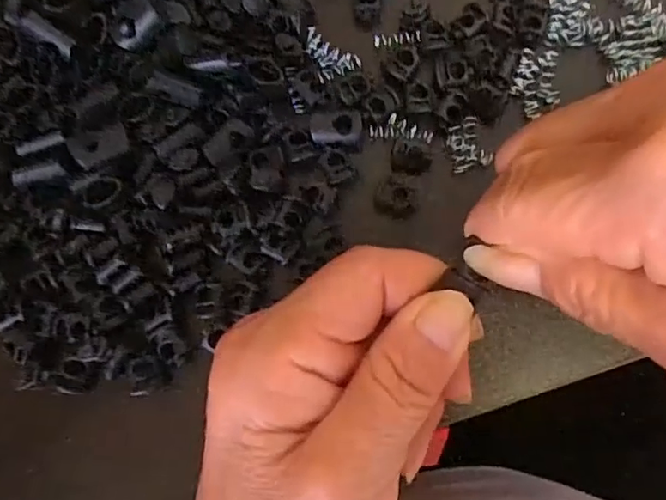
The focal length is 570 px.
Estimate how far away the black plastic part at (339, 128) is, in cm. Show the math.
Edges: (309, 128), (363, 128)
Physical span ≈ 2.1 cm
Span in pixels = 363 − 309 = 54 px
Depth = focal length × physical span ÷ span in pixels = 570 × 2.1 ÷ 54 = 22.2 cm
